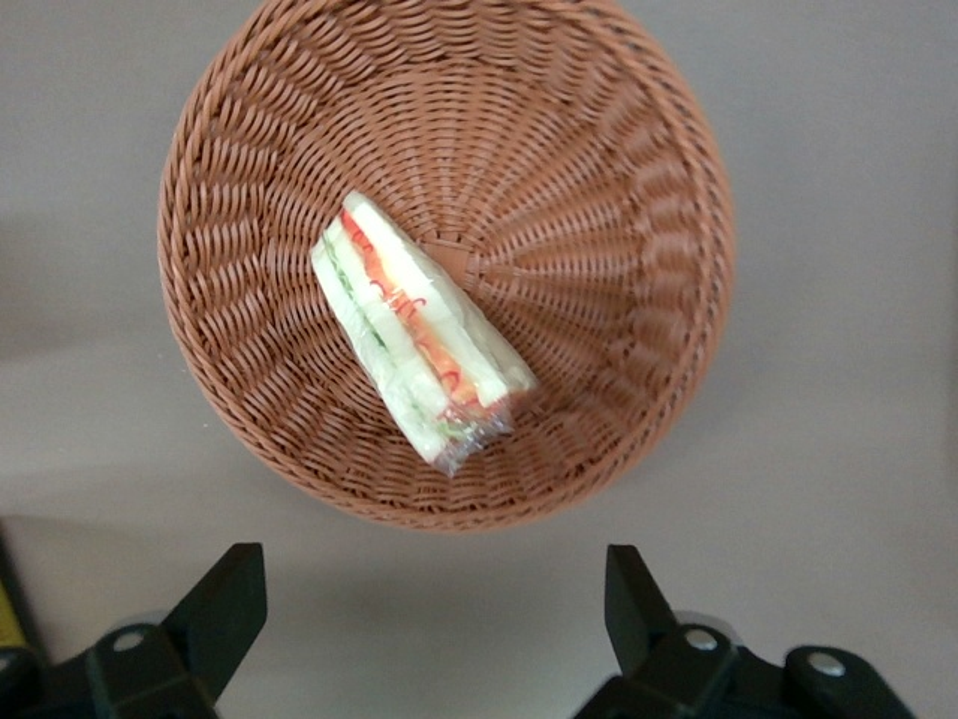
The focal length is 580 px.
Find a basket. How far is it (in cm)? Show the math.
Location: (599, 196)
Edge pixels: (160, 265), (732, 265)
Span in pixels = 732 − 160 = 572 px
Real span ≈ 29.0 cm
Distance from the camera = focal length × real span / span in pixels = 580 × 29.0 / 572 = 29.4 cm
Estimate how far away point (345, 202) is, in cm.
30.7
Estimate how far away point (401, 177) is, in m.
0.32
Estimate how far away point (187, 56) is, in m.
0.32
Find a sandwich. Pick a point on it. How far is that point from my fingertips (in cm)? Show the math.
Where the fingertips would meet: at (439, 553), depth ≈ 16.3 cm
Sandwich: at (421, 337), depth ≈ 25.8 cm
Ahead = object depth − fingertip depth = 25.8 − 16.3 = 9.5 cm
Right of the fingertips ≈ -1.5 cm
Down from the fingertips ≈ -6.5 cm
Total distance = √(ahead² + right² + down²) = √(9.5² + (-1.5)² + (-6.5)²) = 11.6 cm
